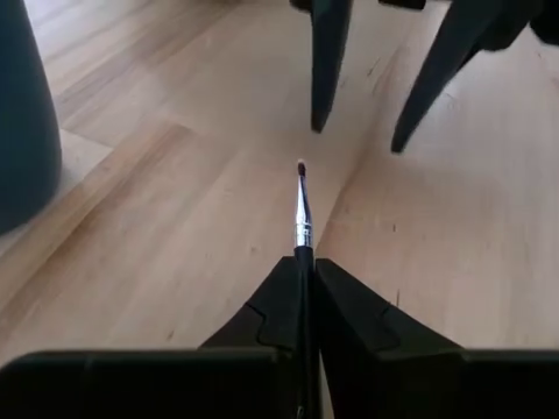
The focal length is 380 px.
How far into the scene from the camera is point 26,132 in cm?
11.4

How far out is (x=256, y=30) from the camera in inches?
9.20

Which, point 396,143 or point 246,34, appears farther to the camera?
point 246,34

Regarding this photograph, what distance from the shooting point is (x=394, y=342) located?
6.0 centimetres

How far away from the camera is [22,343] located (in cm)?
10.3

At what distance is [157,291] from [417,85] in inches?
4.41

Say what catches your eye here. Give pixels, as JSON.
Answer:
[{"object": "thin paintbrush", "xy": [302, 215]}]

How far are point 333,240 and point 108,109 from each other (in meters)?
0.118

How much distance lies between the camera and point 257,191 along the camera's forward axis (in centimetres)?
14.9

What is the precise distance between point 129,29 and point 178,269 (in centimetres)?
16.7

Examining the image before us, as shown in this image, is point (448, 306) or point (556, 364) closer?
point (556, 364)

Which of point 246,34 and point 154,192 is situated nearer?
point 154,192

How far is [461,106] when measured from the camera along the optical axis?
20.3 cm

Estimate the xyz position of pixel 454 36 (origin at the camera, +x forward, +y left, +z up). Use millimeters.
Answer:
(127, -59, 58)

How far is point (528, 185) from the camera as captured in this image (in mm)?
168

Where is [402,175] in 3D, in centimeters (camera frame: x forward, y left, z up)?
(16.3, -5.3, 1.5)

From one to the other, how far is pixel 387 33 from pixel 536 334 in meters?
0.203

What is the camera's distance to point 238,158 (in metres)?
0.159
